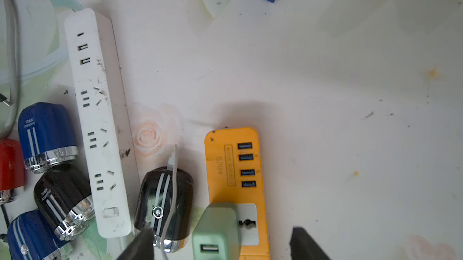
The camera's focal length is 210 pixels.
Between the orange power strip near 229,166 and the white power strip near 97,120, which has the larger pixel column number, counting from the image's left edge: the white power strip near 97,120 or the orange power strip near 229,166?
the orange power strip
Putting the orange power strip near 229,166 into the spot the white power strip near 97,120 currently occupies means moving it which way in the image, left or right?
left
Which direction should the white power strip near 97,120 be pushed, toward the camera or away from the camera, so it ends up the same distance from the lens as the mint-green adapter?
toward the camera
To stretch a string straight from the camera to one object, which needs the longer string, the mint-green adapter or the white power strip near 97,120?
the white power strip
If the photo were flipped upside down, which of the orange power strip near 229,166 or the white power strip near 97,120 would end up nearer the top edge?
the orange power strip
